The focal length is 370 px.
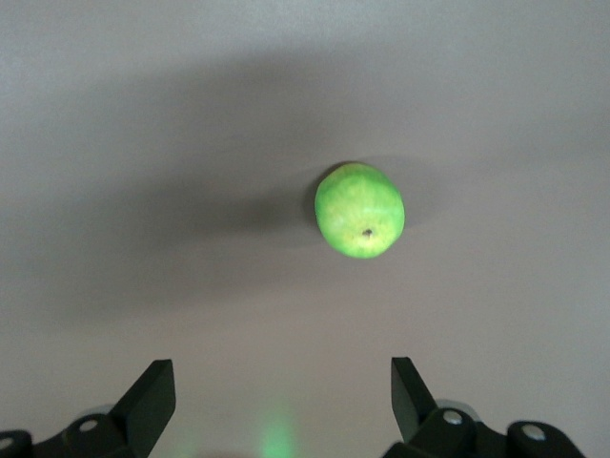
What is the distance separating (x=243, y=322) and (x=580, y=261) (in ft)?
1.285

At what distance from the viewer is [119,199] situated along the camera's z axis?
35.8 cm

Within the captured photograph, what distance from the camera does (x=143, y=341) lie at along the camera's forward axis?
0.448m

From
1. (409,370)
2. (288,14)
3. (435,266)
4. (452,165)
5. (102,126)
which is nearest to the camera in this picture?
(409,370)

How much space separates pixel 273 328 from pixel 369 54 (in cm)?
31.3

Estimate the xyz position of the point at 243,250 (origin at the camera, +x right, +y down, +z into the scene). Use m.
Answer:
(-0.067, 0.021, 0.390)

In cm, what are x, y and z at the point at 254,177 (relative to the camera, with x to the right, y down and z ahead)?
(-5.1, -5.0, 35.2)

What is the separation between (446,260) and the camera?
40.5 cm

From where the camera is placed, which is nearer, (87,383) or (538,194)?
(538,194)

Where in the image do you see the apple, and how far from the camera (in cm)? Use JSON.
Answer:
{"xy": [359, 210], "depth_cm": 30.1}

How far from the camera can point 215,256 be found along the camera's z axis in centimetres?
39.3

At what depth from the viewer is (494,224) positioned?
15.13 inches

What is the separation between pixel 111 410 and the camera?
113 mm

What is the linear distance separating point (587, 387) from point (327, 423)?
0.373 meters

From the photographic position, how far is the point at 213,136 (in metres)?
0.332

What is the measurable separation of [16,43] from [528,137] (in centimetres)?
44.4

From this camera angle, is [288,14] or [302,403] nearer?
[288,14]

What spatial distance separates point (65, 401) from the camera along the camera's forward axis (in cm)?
49.6
